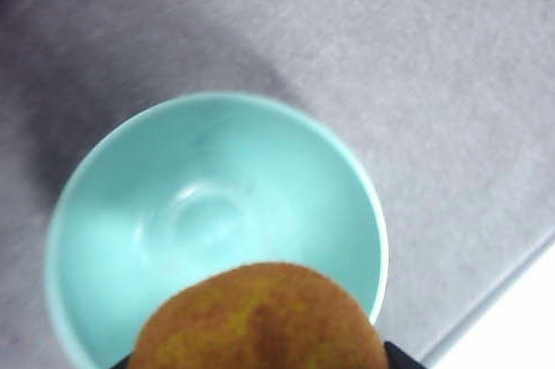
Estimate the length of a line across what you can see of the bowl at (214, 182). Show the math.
Actual span ≈ 12.1 cm
Edge pixels: (45, 256), (373, 189)
Span in the image = √((373 - 45)² + (256 - 189)²) = 335 px
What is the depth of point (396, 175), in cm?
25.0
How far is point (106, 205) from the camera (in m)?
0.205
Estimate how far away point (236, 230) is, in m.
0.241
